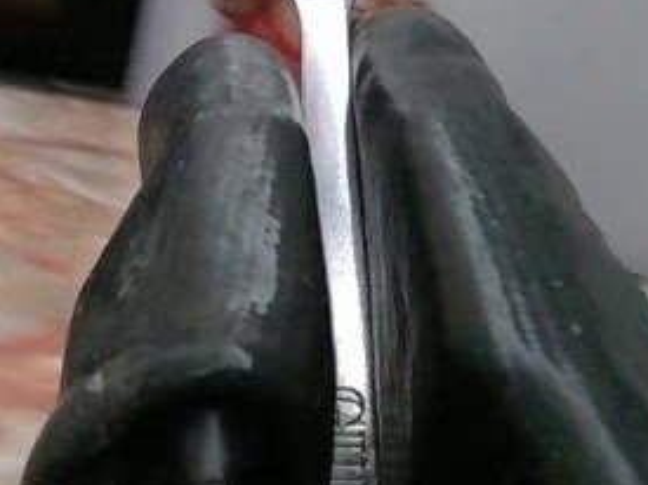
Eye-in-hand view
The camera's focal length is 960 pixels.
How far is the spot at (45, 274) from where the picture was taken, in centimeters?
Somewhere near 49.5 cm.
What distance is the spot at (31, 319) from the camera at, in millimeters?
Maybe 447 mm.
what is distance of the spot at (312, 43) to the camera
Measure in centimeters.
I'd say 10.5 cm.
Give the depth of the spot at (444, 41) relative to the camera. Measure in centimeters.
Somewhere near 9.9 cm.
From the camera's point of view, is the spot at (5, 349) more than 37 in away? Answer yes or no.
No
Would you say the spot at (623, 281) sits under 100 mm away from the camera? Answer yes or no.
Yes
